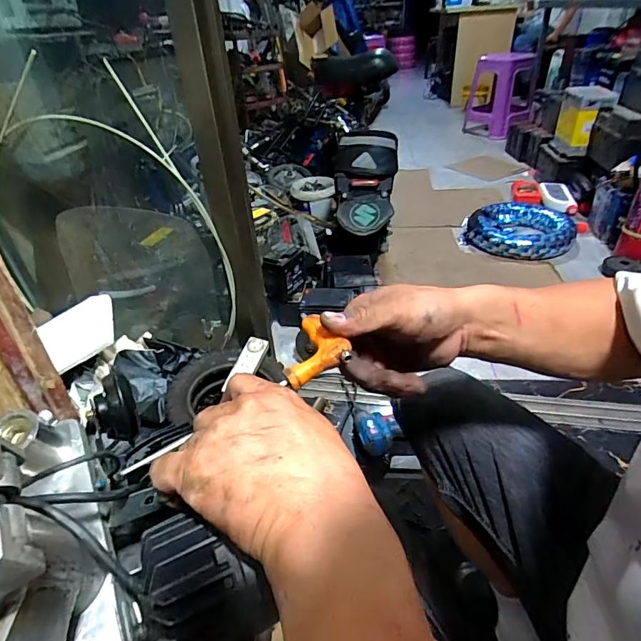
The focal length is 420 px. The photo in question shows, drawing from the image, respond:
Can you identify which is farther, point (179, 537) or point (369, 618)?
point (179, 537)

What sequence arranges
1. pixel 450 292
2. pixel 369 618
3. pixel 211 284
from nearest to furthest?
pixel 369 618 → pixel 450 292 → pixel 211 284

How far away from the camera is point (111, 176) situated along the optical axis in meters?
1.34

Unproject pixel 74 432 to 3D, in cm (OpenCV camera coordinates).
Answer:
(-18.8, 8.5, 32.2)

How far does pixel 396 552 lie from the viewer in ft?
0.67

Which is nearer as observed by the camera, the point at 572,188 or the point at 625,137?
the point at 625,137

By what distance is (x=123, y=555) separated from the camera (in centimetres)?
32.4

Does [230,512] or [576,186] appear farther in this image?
[576,186]

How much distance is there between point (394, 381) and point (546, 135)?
2.51 meters

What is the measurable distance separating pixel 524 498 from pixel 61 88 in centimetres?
138.9

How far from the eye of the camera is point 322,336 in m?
0.35

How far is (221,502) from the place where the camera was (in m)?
0.22

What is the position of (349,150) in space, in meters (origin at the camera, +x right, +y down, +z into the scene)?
(0.095, -0.556, 1.368)

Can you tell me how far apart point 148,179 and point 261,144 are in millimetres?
1174

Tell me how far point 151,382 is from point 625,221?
5.293 feet

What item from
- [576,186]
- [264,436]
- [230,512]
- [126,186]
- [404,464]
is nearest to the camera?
[230,512]

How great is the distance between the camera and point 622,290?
41.2 centimetres

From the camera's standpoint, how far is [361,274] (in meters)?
1.35

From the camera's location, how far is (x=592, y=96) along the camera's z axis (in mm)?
1805

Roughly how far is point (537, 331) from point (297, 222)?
1018mm

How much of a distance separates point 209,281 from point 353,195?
548 millimetres

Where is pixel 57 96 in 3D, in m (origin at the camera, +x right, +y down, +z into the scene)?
(-0.701, -0.598, 1.109)

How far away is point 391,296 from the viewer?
1.175 ft
